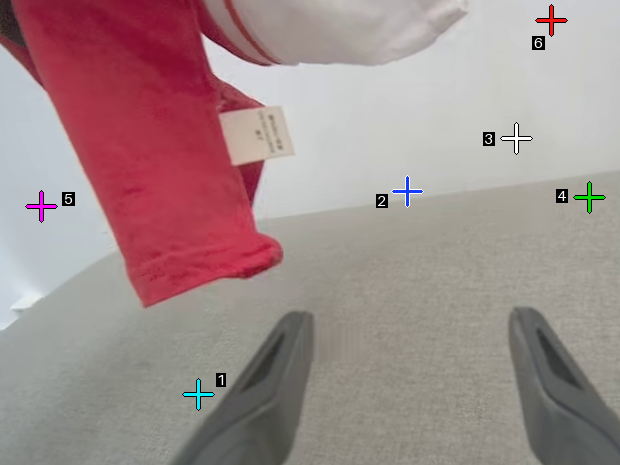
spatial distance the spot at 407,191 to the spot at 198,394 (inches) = 18
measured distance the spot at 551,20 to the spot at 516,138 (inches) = 5
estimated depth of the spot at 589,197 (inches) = 14
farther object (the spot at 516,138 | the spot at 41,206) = spot at 41,206
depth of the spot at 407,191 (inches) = 27
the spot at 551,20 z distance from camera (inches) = 20
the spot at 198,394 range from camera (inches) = 12
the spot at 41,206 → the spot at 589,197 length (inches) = 40
